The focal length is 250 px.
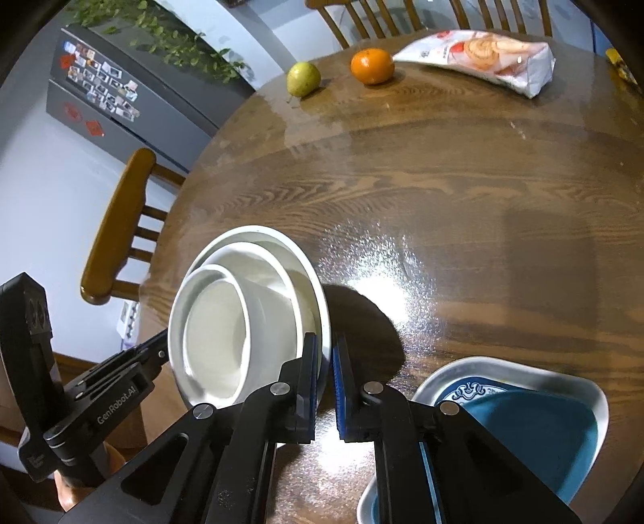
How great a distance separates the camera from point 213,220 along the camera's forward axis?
337 millimetres

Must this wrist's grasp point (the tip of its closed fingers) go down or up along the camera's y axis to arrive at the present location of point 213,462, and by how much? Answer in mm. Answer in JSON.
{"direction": "down", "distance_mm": 17}

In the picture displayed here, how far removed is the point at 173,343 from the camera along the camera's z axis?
0.15 m

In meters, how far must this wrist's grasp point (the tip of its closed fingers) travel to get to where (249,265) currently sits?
0.07

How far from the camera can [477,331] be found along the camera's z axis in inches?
5.34

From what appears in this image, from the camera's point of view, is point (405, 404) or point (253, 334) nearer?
point (405, 404)

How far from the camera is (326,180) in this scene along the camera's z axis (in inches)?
9.65

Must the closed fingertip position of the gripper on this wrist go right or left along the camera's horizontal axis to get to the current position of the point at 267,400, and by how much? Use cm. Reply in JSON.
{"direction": "left", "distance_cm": 1.8}

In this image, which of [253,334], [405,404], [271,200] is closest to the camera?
[405,404]

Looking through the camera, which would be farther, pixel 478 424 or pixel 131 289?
pixel 131 289

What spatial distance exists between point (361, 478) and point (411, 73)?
455mm

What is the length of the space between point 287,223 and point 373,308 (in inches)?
5.09

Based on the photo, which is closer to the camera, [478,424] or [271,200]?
[478,424]

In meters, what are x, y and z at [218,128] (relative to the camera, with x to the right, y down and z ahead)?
(-0.513, -0.743, 1.017)

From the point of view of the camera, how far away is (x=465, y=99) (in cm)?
19.0

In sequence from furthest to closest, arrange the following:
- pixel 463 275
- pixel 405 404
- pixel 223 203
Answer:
1. pixel 223 203
2. pixel 463 275
3. pixel 405 404

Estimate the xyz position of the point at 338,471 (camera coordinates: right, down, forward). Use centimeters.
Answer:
(1.4, 14.8, 14.5)

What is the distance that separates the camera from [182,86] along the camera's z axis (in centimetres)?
77.4

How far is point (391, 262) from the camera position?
7.19 inches

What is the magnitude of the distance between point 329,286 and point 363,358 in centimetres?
6.4

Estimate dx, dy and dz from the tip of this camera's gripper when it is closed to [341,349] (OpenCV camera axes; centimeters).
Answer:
(0.8, -0.4, -2.5)

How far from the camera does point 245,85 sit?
1.07m

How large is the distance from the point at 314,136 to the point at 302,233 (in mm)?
148

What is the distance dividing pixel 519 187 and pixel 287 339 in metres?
0.21

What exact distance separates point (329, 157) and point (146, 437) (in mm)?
507

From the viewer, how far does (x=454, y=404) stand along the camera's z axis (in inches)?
2.68

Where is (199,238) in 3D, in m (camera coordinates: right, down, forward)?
(-0.182, -0.056, 0.340)
